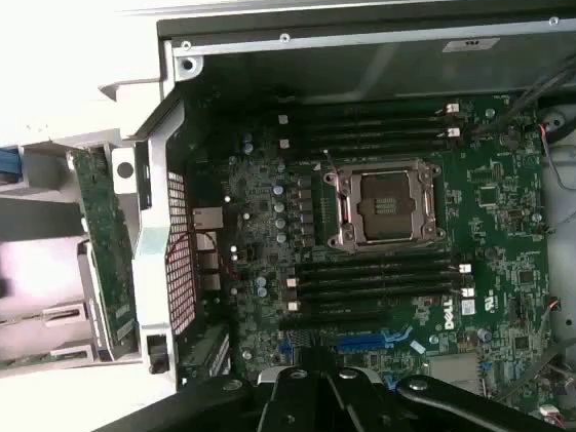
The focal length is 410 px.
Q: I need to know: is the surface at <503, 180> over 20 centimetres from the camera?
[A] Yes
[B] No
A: A
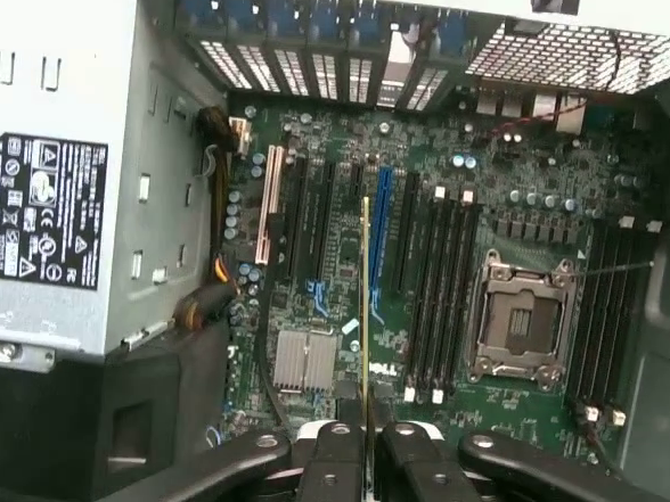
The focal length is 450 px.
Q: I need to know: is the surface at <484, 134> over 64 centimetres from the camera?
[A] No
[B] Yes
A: A
